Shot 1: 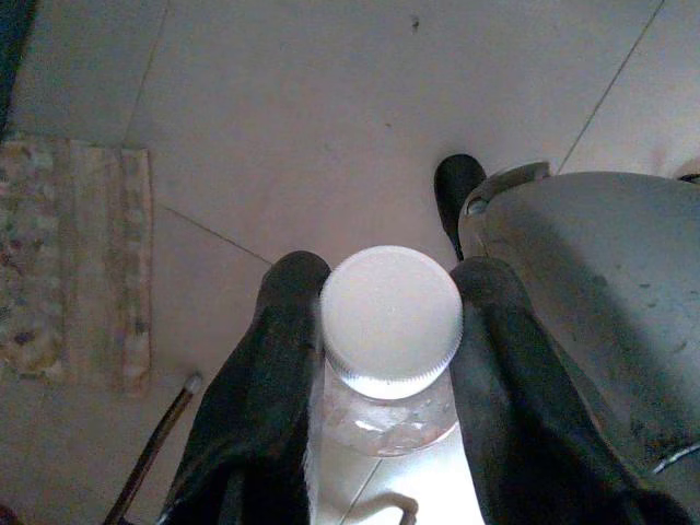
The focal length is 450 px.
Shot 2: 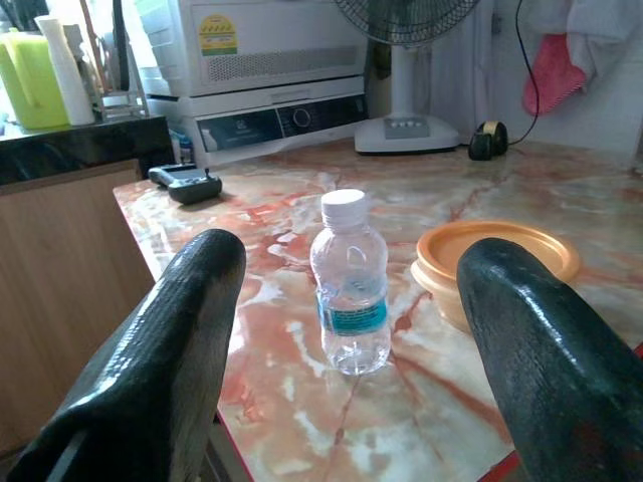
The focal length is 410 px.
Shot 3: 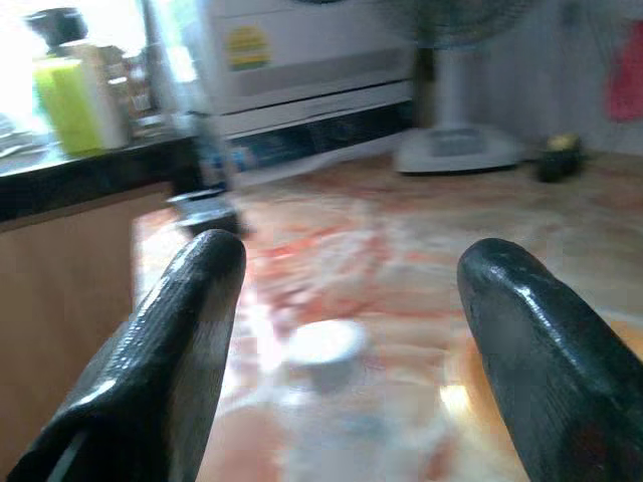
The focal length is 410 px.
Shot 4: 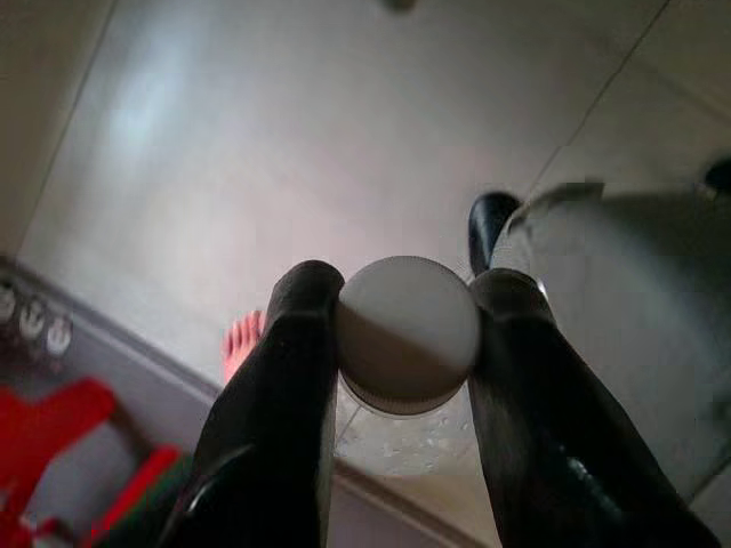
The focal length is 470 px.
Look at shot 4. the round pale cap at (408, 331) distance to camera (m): 0.082
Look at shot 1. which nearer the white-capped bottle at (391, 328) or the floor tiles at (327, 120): white-capped bottle
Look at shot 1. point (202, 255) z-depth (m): 0.698
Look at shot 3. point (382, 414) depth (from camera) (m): 0.299
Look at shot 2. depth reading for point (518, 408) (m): 0.075
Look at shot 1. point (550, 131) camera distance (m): 0.585
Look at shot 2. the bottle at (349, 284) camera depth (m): 0.272
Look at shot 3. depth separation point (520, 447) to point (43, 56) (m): 1.025
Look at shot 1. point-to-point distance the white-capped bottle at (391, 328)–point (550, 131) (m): 0.589
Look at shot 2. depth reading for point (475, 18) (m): 0.995
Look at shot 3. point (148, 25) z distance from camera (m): 0.995
